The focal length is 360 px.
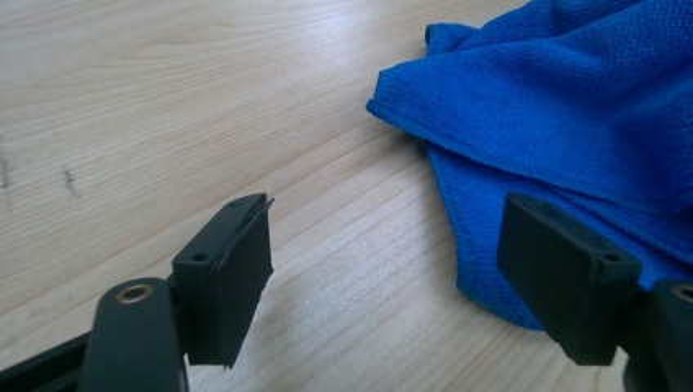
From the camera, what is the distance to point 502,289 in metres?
0.101

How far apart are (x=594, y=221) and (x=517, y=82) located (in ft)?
0.215

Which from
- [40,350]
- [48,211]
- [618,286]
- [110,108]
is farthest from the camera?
[110,108]

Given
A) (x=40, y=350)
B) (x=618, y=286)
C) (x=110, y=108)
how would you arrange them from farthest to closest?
(x=110, y=108) → (x=40, y=350) → (x=618, y=286)

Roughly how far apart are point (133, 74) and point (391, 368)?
17.7cm

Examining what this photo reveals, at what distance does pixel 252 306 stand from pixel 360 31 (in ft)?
0.553

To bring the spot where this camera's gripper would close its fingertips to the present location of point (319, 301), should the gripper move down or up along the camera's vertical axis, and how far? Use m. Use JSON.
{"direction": "down", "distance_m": 0.029}

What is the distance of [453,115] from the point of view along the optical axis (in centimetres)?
14.4

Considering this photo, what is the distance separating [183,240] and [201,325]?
0.073 metres

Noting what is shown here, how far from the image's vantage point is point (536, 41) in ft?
0.494

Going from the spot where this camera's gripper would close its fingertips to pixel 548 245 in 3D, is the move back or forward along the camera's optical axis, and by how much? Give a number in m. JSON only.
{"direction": "back", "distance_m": 0.035}

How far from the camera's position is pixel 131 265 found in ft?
0.413

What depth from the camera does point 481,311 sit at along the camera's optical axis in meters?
0.122

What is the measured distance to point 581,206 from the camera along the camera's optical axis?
5.22 inches

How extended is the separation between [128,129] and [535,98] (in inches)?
7.06

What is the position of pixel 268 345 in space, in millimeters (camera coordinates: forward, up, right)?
(115, -49, -25)

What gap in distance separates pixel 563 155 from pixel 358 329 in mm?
104

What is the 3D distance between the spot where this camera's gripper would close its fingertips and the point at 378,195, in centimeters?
3.4

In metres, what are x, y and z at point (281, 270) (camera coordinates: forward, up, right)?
(0.128, -0.027, -0.024)

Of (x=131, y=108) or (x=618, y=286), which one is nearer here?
(x=618, y=286)

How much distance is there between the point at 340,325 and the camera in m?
0.119

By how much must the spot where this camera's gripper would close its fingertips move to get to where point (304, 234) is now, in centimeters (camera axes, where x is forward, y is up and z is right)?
(2.2, -0.7, -2.6)

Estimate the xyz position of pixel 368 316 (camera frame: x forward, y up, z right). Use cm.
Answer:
(12.1, -4.1, 0.7)

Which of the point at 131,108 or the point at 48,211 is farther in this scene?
the point at 131,108

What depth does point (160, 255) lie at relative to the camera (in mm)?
128

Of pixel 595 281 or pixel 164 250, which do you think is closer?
pixel 595 281

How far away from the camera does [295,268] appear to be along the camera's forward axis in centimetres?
12.8
